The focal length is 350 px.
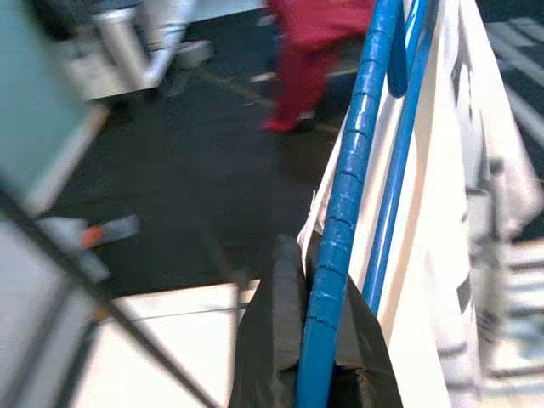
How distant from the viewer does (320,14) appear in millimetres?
1059

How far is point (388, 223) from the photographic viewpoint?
11.7 centimetres

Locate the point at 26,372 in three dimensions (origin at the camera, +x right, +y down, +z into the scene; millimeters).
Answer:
(-453, 307, 626)

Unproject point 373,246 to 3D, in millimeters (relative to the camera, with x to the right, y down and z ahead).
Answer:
(34, 14, 115)

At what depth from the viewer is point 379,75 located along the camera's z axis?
0.082 meters

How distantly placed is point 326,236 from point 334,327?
0.055 ft

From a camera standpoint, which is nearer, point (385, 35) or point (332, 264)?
point (332, 264)

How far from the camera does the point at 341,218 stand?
0.068 m

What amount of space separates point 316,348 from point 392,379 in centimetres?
1.6

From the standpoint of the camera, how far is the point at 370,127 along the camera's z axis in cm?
7.6

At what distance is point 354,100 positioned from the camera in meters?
0.081

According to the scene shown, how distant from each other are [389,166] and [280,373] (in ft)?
0.286

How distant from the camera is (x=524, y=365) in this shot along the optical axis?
2.500 ft

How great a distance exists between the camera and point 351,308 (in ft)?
0.222

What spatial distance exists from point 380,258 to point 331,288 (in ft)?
0.182

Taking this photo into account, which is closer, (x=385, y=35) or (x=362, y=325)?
(x=362, y=325)

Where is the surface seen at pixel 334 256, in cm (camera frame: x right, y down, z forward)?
(1.1, 1.0, 6.5)

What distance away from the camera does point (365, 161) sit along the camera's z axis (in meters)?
0.073
